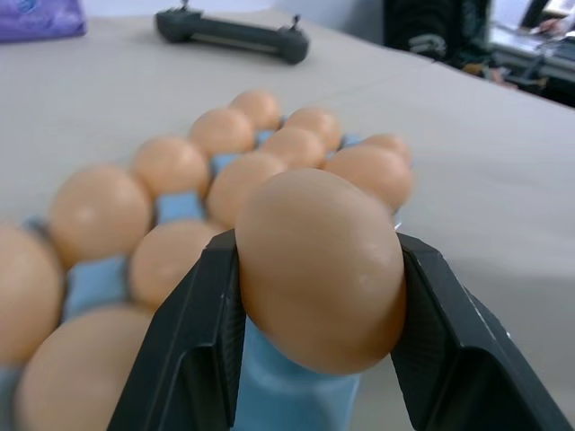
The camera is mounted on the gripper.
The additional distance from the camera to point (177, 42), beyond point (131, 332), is 40.6 cm.
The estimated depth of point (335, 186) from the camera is 8.4 cm.
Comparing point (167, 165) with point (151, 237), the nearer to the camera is point (151, 237).
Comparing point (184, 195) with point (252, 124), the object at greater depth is point (252, 124).
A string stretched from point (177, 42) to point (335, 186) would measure 51.0 cm.
